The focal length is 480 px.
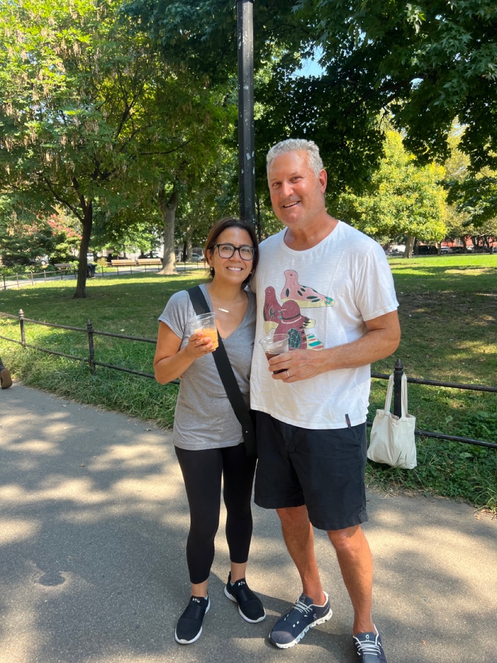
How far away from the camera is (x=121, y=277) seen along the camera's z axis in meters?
29.4

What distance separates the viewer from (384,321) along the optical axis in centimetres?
187

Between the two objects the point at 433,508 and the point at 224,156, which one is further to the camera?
the point at 224,156

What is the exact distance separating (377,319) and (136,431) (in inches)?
148

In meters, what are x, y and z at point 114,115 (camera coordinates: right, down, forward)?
(-4.21, -6.79, 15.22)

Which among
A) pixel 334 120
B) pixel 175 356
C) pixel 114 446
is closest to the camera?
pixel 175 356

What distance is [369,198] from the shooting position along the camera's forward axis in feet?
110

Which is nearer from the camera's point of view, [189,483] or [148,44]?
[189,483]

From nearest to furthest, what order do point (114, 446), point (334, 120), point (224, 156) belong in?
point (114, 446) → point (334, 120) → point (224, 156)

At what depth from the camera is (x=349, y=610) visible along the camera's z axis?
8.05 ft

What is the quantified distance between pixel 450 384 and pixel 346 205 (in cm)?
3133

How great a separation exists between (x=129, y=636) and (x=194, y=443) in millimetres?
1032

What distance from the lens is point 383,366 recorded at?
6.91 meters

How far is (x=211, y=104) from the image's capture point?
14.7 meters

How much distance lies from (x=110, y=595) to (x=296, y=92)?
37.9 feet

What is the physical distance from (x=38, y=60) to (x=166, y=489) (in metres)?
12.9

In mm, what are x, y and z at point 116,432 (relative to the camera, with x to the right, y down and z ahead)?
(-1365, 1048, 5008)

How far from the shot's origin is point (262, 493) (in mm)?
2154

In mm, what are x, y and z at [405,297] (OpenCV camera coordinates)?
(4535, -982, 14000)

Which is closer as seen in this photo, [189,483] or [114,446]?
[189,483]

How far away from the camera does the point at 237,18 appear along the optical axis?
12.2 feet

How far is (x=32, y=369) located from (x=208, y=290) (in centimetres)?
571

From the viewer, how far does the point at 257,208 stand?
7.31m
